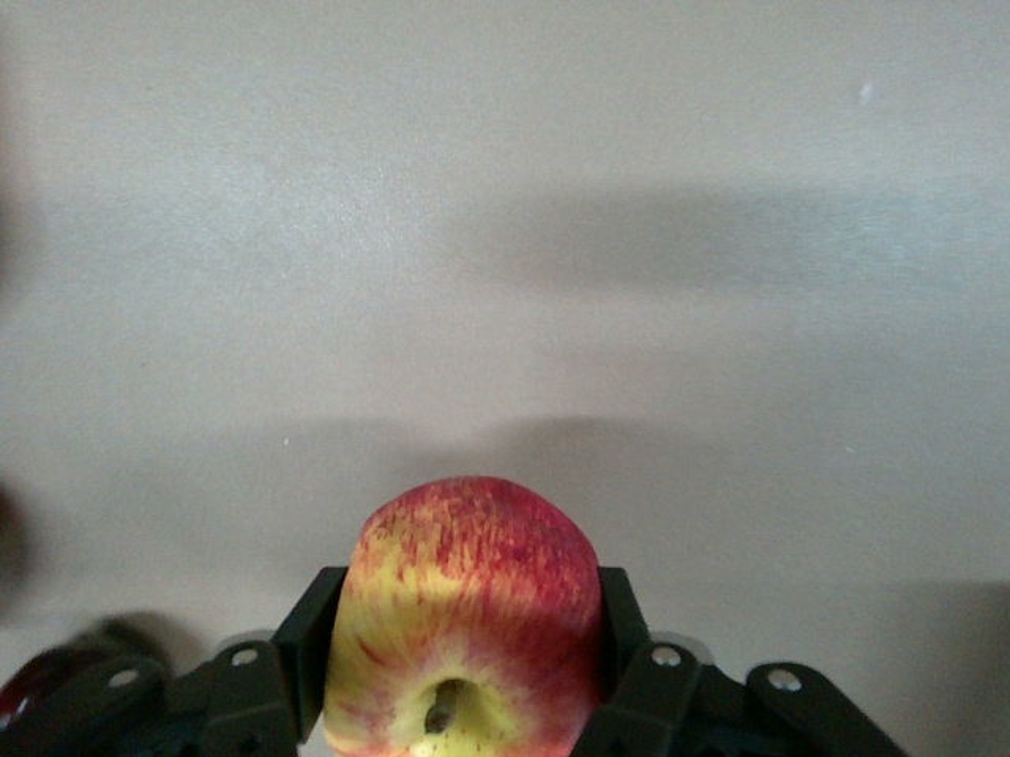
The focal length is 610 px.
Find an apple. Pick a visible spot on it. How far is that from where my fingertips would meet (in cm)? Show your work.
Where the fingertips would meet: at (471, 616), depth ~ 16.4 cm
Apple: at (467, 623), depth ~ 12.2 cm
Forward = object depth - fingertip depth = 12.2 - 16.4 = -4.2 cm
Right of the fingertips ~ 0.2 cm
Down from the fingertips ~ -1.5 cm
Distance = sqrt(forward**2 + right**2 + down**2) = sqrt((-4.2)**2 + 0.2**2 + (-1.5)**2) = 4.5 cm
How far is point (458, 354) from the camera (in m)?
0.22
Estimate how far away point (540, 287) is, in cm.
21.3
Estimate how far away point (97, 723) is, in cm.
9.4
